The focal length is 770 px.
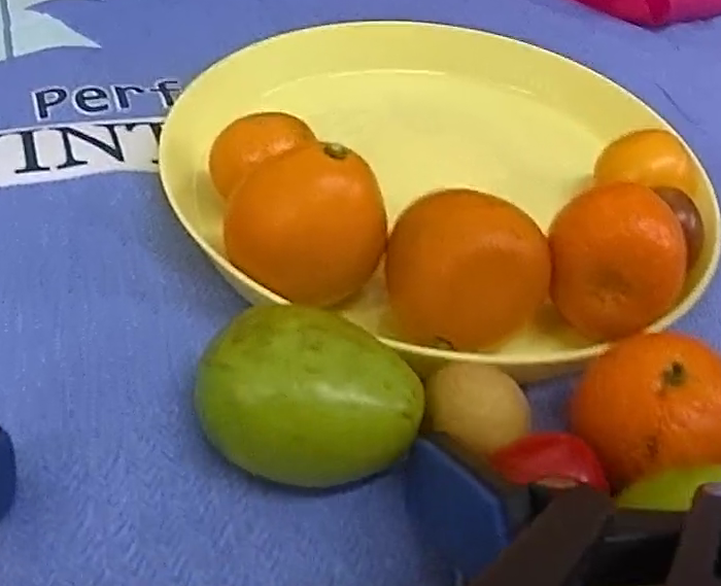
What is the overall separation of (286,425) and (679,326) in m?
0.128

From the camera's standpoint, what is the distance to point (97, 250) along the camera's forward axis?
0.209 meters

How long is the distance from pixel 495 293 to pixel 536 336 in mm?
26

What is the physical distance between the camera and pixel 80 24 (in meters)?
0.317

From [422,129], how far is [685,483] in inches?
7.23

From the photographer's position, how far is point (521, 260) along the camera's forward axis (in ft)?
0.611

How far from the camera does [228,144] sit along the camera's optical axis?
8.49 inches

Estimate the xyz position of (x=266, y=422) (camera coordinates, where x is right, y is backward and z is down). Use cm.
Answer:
(-1.8, -14.9, 2.5)

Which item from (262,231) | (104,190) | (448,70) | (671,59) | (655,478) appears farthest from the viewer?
(671,59)

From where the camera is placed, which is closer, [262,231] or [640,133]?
[262,231]

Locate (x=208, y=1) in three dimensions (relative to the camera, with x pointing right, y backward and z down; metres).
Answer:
(-0.069, -0.343, -0.139)

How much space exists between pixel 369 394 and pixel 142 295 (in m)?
0.078

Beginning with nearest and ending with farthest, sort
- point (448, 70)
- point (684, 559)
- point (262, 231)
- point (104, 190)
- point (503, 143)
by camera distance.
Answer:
point (684, 559) < point (262, 231) < point (104, 190) < point (503, 143) < point (448, 70)

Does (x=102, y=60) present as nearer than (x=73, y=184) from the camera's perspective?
No

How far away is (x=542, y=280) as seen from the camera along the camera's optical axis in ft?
0.624

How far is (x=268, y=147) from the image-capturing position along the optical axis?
0.696 feet

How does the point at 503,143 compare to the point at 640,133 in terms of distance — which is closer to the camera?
the point at 640,133

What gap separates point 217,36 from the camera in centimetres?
31.9

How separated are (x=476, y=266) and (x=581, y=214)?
0.114 ft

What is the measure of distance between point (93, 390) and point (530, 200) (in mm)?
155

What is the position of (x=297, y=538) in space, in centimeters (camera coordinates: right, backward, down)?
(-1.2, -15.4, 5.1)

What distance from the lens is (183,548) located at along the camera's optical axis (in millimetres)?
148

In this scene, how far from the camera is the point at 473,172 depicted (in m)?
0.263
